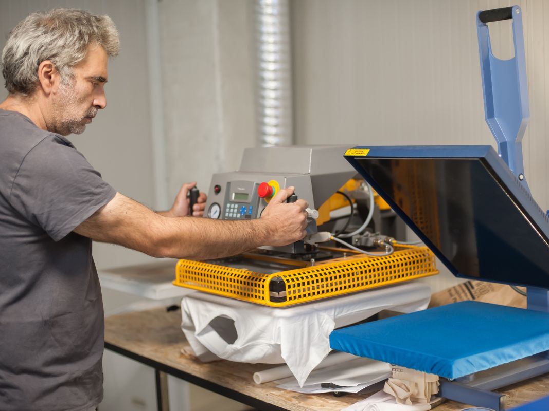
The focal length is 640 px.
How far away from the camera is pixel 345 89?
106 inches

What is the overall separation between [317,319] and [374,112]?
1244 millimetres

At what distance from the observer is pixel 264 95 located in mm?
2670

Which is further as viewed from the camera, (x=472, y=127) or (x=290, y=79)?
(x=290, y=79)

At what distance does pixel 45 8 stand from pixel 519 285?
2.62 m

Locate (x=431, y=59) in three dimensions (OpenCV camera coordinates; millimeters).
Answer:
(575, -534, 2320)

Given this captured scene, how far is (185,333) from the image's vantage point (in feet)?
5.95

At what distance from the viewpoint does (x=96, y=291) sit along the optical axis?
1.54 meters

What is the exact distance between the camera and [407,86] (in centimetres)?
242

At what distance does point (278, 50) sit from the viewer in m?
2.64

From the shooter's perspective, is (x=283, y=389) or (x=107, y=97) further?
(x=107, y=97)

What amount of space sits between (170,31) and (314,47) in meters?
0.77

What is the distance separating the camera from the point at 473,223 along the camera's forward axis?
4.65 ft

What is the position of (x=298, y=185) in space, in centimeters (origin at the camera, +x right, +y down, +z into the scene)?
(6, -5, 160)

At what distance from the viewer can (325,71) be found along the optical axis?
2.78 metres

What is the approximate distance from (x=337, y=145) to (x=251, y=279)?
439 mm

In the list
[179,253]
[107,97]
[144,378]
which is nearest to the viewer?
[179,253]

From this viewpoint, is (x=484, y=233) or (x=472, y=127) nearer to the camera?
(x=484, y=233)

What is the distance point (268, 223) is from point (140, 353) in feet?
2.37

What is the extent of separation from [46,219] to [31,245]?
0.40 ft

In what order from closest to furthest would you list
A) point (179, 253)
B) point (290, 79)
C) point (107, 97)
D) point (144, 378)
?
point (179, 253) < point (144, 378) < point (290, 79) < point (107, 97)

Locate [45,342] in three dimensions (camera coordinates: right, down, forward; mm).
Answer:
(-505, 302, 1399)

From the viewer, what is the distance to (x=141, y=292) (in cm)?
198
